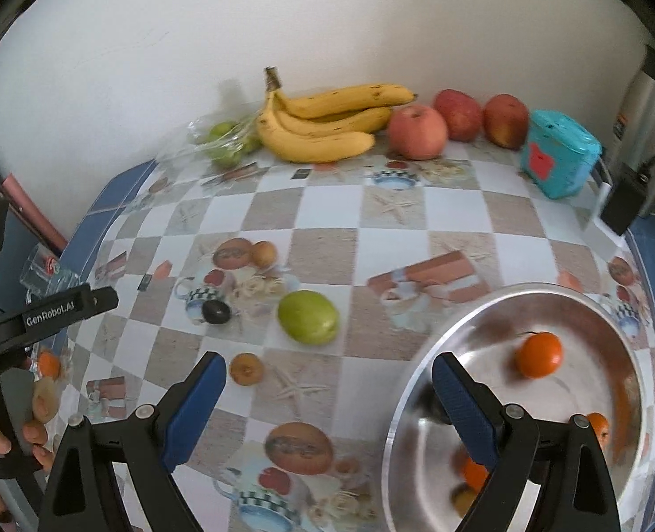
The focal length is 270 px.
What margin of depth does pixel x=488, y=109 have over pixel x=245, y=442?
About 10.9cm

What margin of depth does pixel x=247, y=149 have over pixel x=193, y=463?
About 21.4cm

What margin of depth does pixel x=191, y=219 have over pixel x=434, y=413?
About 17.5cm

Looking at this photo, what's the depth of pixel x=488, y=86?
About 30.1cm

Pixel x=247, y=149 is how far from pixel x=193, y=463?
About 40.5cm

